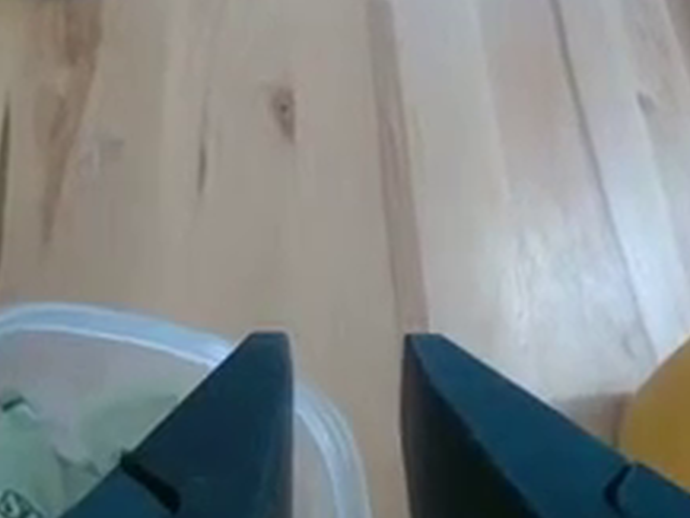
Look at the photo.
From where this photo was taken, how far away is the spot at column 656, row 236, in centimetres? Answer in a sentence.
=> The spot at column 656, row 236 is at a depth of 40.1 centimetres.
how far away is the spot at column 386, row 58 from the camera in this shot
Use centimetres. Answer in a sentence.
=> The spot at column 386, row 58 has a depth from the camera of 35.3 centimetres.
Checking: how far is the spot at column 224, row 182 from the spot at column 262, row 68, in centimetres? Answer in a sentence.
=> Measured in 3D, the distance from the spot at column 224, row 182 to the spot at column 262, row 68 is 4.9 centimetres.
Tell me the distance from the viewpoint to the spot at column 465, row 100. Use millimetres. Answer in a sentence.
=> Relative to the camera, the spot at column 465, row 100 sits at a depth of 370 millimetres.
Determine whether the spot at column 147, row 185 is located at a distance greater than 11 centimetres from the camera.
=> yes
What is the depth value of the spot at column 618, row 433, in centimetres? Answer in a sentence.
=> The depth of the spot at column 618, row 433 is 33.5 centimetres.
